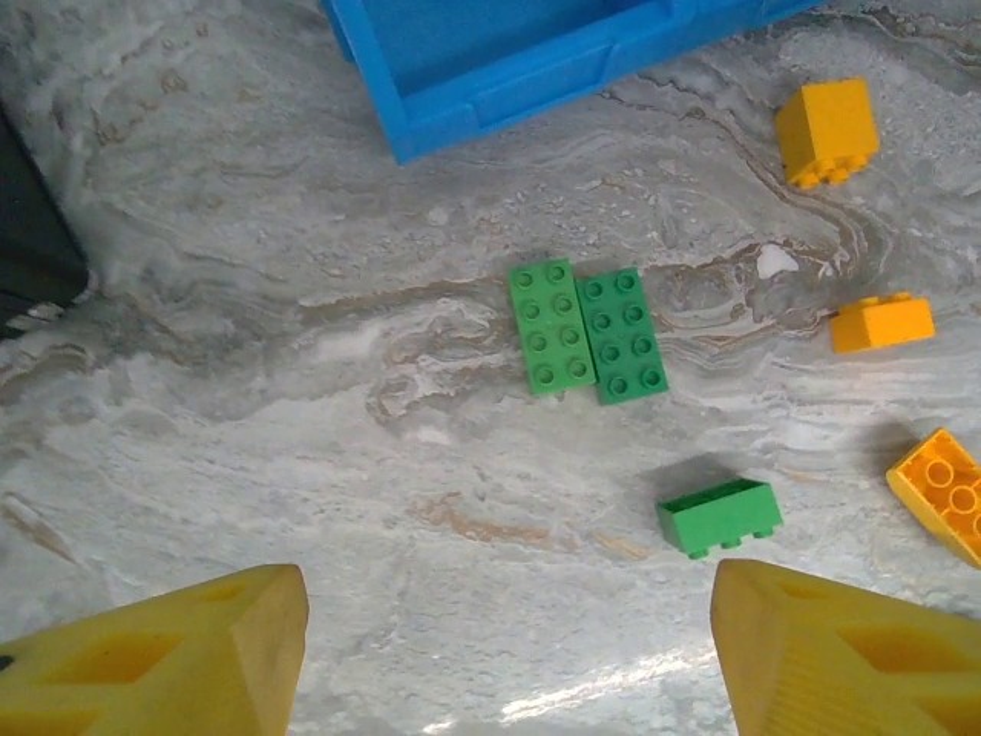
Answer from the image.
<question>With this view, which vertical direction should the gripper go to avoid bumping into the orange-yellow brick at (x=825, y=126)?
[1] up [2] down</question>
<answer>2</answer>
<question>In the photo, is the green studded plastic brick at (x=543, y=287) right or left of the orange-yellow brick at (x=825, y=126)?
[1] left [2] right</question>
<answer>1</answer>
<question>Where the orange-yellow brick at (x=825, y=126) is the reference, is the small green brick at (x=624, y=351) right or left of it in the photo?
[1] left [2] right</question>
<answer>1</answer>
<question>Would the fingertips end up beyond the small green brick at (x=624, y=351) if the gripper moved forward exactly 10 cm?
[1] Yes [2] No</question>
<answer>2</answer>
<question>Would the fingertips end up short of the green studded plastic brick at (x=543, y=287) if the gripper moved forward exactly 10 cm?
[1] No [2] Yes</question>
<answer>2</answer>
